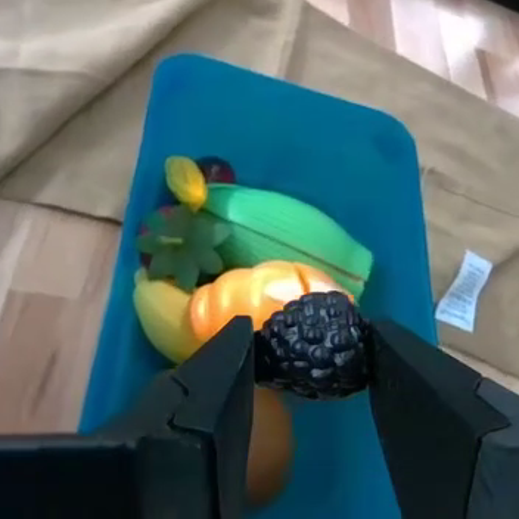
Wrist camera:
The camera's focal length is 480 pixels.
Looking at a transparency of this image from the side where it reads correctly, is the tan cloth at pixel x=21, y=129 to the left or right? Left.
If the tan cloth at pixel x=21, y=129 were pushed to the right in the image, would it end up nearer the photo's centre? Yes.
